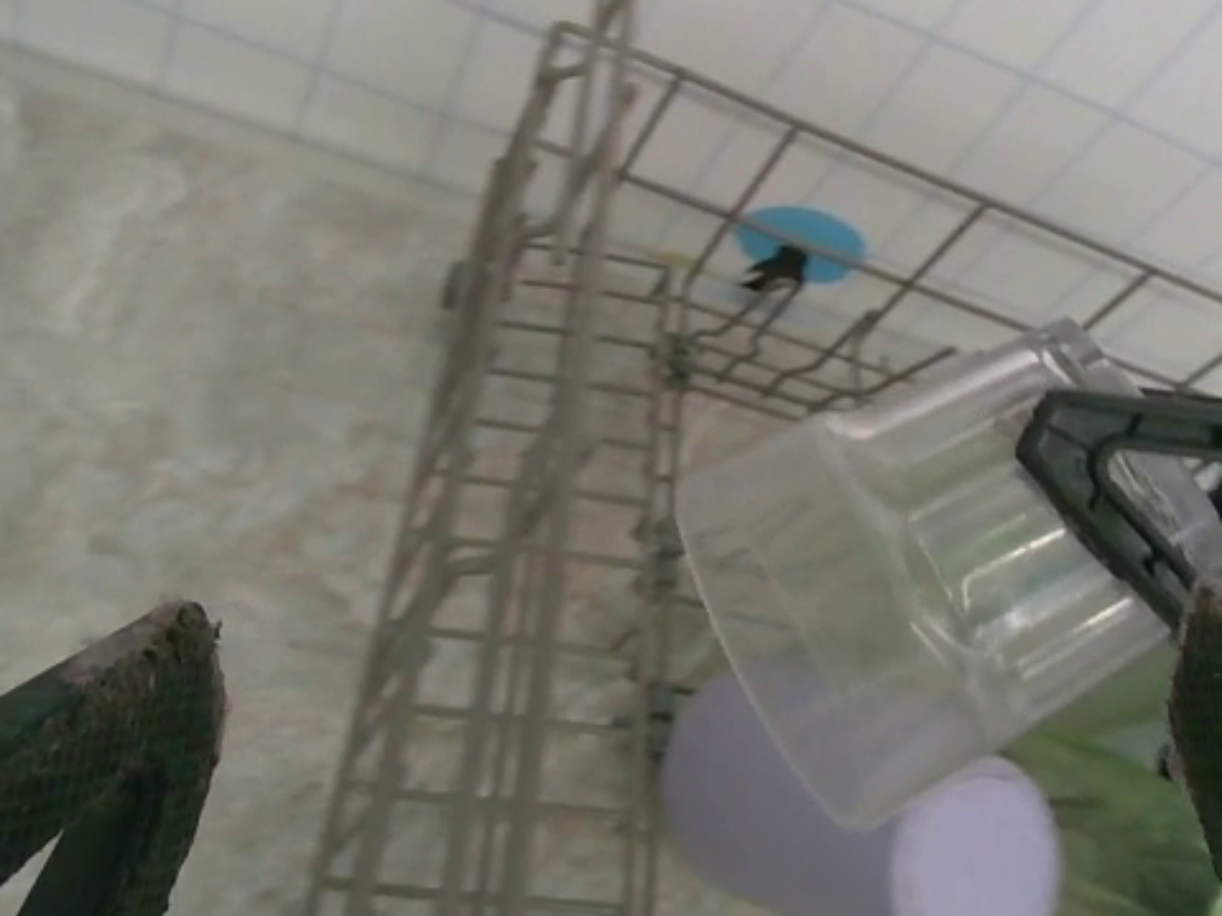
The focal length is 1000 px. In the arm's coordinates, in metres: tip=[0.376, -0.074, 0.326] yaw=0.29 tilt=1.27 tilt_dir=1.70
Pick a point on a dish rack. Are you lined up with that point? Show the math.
Dish rack: at (452, 759)
Where the gripper would land if lowered straight down: below the image
Offset right in the image ≈ 0.050 m
Offset up in the image ≈ 0.098 m
Image right, in the arm's axes = (cos(yaw), sin(yaw)) = (cos(0.29), sin(0.29)) = (0.958, 0.286)
Image up, in the arm's axes = (-sin(yaw), cos(yaw)) = (-0.286, 0.958)
Move = offset right × image right + offset up × image up = 0.050 × (0.958, 0.286) + 0.098 × (-0.286, 0.958) = (0.020, 0.108) m
Target = tip + move = (0.376, -0.074) + (0.020, 0.108) = (0.396, 0.034) m
Length of the move = √(0.020² + 0.108²) = 0.110 m
Lined up (within 0.02 m)? 0.110 ≥ 0.02, so no
